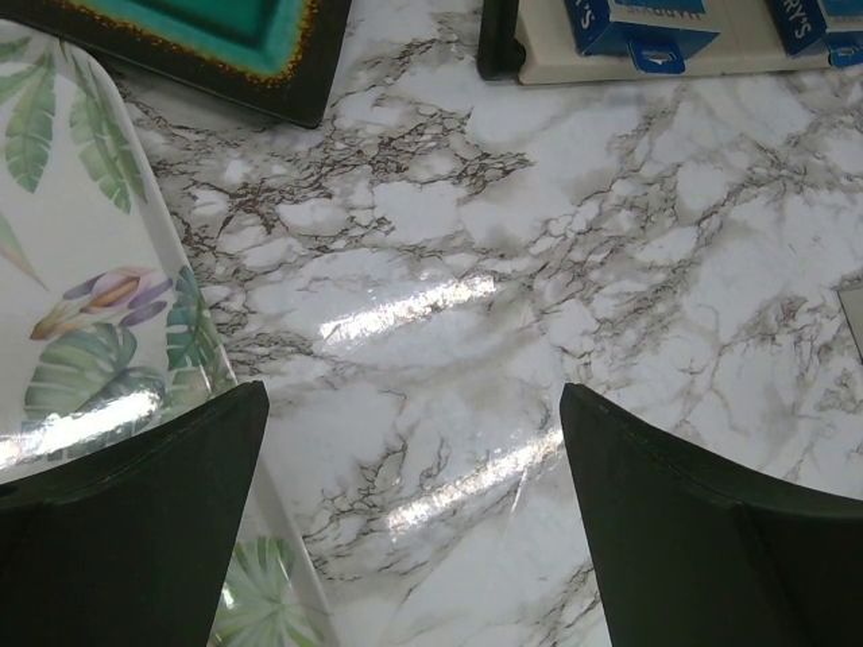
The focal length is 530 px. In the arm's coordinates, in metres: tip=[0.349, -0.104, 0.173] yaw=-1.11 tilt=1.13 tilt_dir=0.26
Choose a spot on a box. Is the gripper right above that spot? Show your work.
Box: at (661, 33)
Where the gripper would land: (310, 420)
Error right in the picture ≈ 0.216 m
Error up in the picture ≈ 0.269 m
Picture right, in the arm's axes = (cos(yaw), sin(yaw)) = (cos(-1.11), sin(-1.11)) = (0.445, -0.896)
Picture up, in the arm's axes = (-sin(yaw), cos(yaw)) = (0.896, 0.445)
Move = error right × picture right + error up × picture up = 0.216 × (0.445, -0.896) + 0.269 × (0.896, 0.445) = (0.337, -0.074) m
Target = tip + move = (0.349, -0.104) + (0.337, -0.074) = (0.686, -0.178) m
Length of the move = √(0.337² + (-0.074)²) = 0.345 m
Lined up (within 0.02 m)? 0.345 ≥ 0.02, so no
